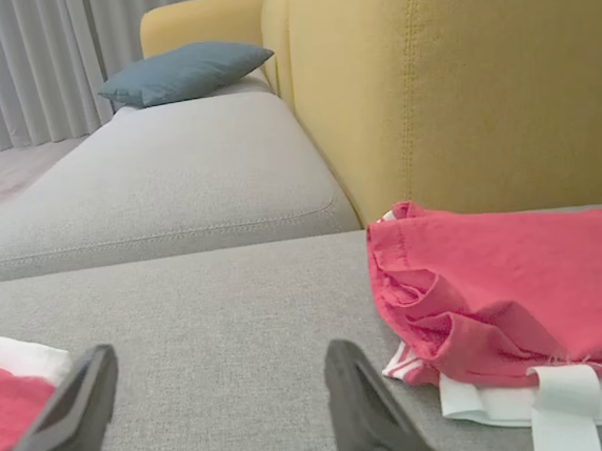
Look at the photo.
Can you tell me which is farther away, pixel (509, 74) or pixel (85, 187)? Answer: Pixel (85, 187).
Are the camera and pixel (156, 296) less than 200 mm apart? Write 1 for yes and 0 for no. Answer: 0
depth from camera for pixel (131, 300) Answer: 366 mm.
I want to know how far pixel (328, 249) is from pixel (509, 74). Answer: 265 mm.
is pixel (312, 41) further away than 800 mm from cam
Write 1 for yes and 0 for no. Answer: 1
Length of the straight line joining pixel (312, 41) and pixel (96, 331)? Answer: 887 mm.
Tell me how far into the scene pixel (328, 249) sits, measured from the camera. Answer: 435 mm.
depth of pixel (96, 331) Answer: 319 mm.
